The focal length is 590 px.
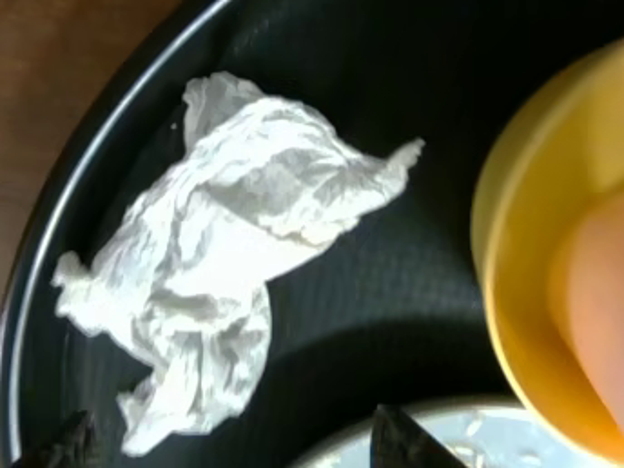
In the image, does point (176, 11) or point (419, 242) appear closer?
point (176, 11)

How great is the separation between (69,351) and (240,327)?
6.4 cm

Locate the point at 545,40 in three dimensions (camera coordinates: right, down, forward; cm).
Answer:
(6.5, -5.4, 17.3)

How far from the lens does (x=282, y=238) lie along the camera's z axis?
156 millimetres

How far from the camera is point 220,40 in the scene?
0.523 feet

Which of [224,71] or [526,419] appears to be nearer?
[224,71]

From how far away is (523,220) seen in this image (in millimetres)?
162

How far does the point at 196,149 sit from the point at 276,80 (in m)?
0.033

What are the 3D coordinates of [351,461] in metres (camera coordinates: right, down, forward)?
(0.012, 0.077, 0.201)

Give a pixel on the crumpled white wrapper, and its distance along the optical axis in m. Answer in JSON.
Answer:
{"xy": [231, 256], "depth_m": 0.156}

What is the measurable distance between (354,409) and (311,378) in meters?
0.019

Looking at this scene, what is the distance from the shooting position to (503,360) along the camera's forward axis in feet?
0.477

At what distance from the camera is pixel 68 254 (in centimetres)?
17.0

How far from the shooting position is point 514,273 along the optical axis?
0.159 m

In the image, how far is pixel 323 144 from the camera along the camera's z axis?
153mm

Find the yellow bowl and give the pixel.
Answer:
[550, 156]

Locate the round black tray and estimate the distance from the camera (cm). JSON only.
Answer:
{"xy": [421, 28], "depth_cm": 16.9}

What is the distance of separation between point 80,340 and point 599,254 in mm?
154

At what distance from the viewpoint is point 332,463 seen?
0.658 ft

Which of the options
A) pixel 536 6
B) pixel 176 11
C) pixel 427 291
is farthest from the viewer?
pixel 427 291
